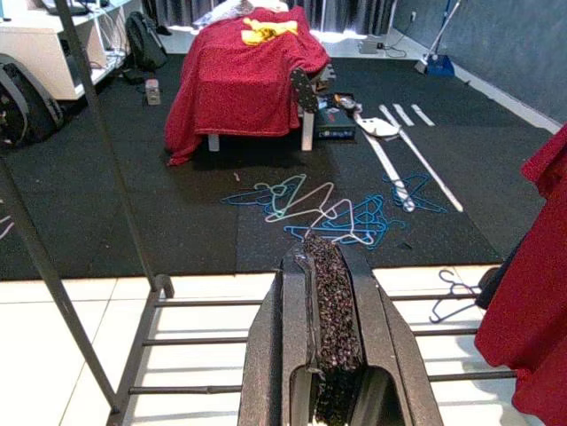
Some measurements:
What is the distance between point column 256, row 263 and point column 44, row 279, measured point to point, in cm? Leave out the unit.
68.5
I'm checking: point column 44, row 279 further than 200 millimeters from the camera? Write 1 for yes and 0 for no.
1
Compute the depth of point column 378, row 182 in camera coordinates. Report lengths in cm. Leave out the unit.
152.5
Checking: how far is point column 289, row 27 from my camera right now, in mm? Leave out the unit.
1477
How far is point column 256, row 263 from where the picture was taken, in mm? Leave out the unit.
1137
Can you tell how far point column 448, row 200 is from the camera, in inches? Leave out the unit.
57.0
